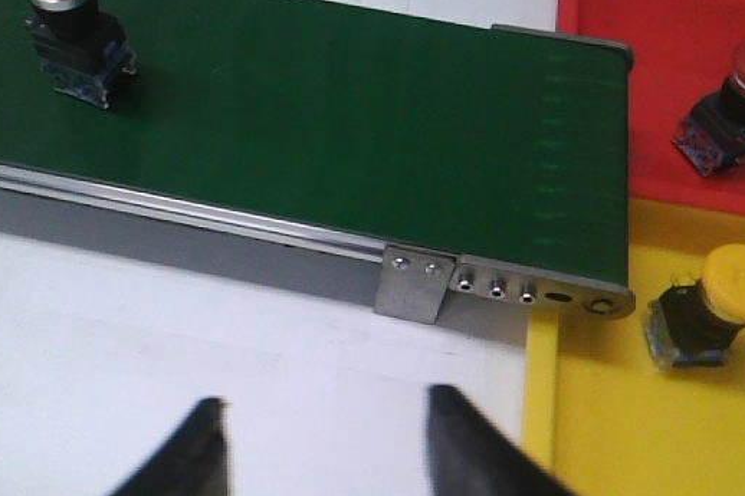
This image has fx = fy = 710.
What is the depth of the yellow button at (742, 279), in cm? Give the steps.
Physical size ~ 3.6 cm
Endpoints: (742, 245), (742, 322)
Apparent size = 322 - 245 = 77 px
Distance from the camera = focal length * physical size / apparent size = 710 * 3.6 / 77 = 33.2 cm
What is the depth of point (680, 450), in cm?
34.8
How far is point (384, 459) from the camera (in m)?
0.343
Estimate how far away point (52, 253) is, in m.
0.397
